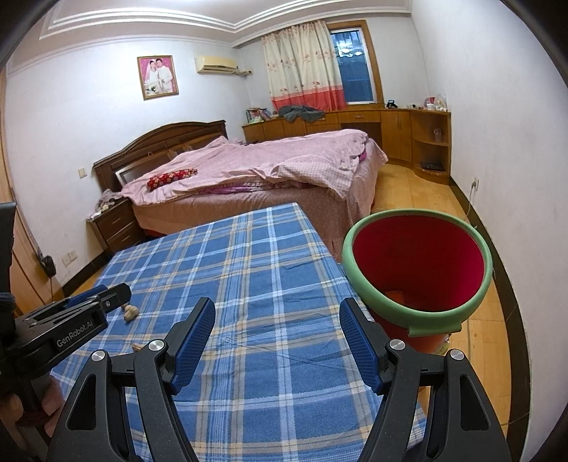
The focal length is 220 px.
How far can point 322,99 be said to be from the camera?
2.845 m

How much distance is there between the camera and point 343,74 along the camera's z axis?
258.7cm

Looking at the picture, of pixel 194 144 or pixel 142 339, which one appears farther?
pixel 194 144

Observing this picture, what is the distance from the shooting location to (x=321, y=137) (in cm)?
194.4

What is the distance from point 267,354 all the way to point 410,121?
291.6cm

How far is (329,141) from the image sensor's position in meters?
1.595

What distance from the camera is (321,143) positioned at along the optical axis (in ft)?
5.169

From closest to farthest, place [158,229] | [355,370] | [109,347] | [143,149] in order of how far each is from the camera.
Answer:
1. [355,370]
2. [109,347]
3. [158,229]
4. [143,149]

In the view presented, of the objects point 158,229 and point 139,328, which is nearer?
point 139,328

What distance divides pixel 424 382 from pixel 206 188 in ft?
4.321

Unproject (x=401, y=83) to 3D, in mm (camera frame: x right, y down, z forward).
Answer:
(1793, -2335, 2196)

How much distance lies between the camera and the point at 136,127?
1.840m

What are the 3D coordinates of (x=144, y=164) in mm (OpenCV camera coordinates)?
(-1475, -863, 1972)

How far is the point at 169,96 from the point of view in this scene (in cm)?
209.3

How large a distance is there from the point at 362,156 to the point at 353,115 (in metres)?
1.842

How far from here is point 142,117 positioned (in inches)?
73.37

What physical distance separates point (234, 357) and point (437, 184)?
2513mm
